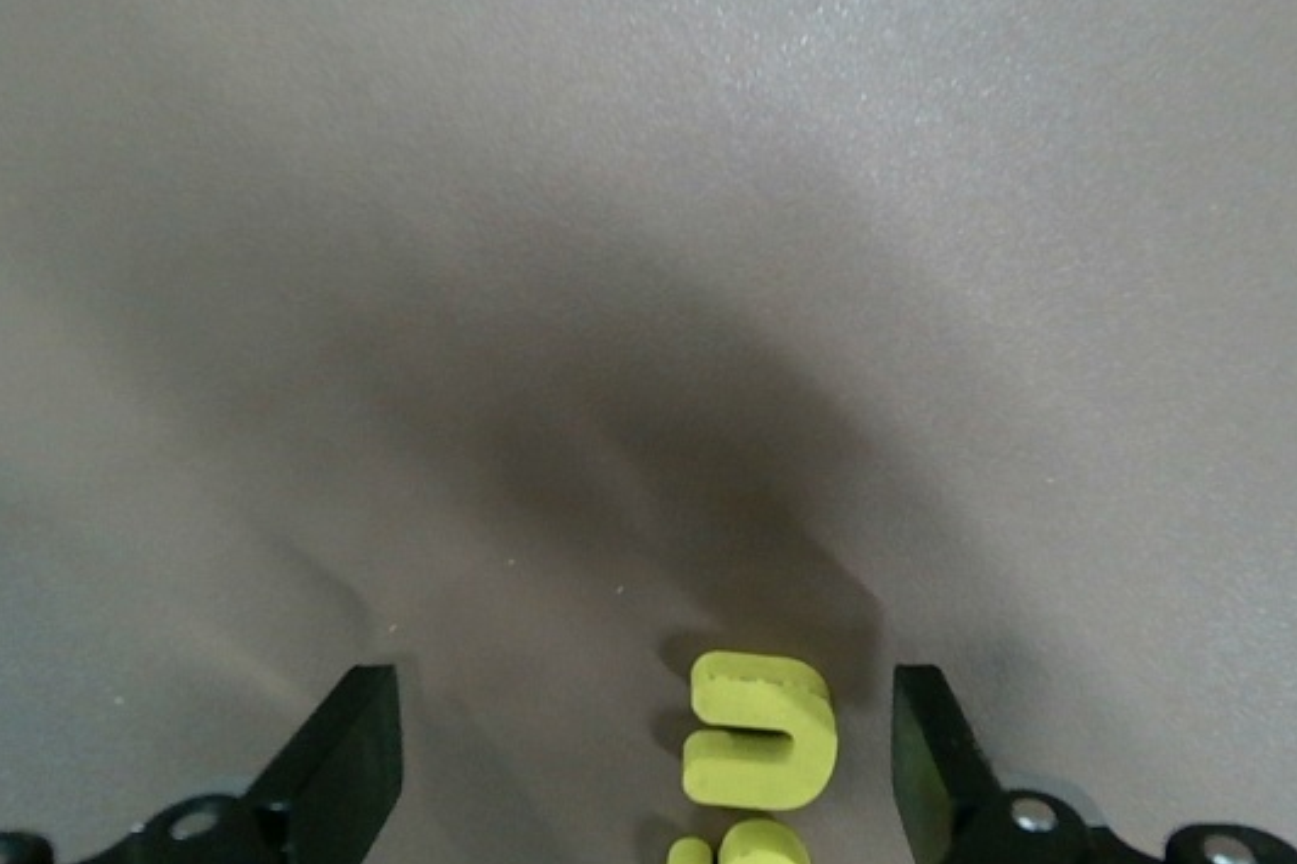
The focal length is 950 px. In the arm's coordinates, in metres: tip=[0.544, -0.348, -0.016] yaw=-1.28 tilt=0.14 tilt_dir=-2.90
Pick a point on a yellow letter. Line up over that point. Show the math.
Yellow letter: pixel (777, 758)
Spot straight below the gripper: (646, 693)
Offset right in the image ≈ 0.022 m
Offset up in the image ≈ -0.003 m
Image right, in the arm's axes = (cos(yaw), sin(yaw)) = (cos(-1.28), sin(-1.28)) = (0.287, -0.958)
Image up, in the arm's axes = (-sin(yaw), cos(yaw)) = (0.958, 0.287)
Move = offset right × image right + offset up × image up = 0.022 × (0.287, -0.958) + (-0.003) × (0.958, 0.287) = (0.003, -0.022) m
Target = tip + move = (0.544, -0.348) + (0.003, -0.022) = (0.547, -0.370) m
Length of the move = √(0.003² + (-0.022)²) = 0.022 m
Lined up before moving (within 0.02 m)? 0.022 ≥ 0.02, so no
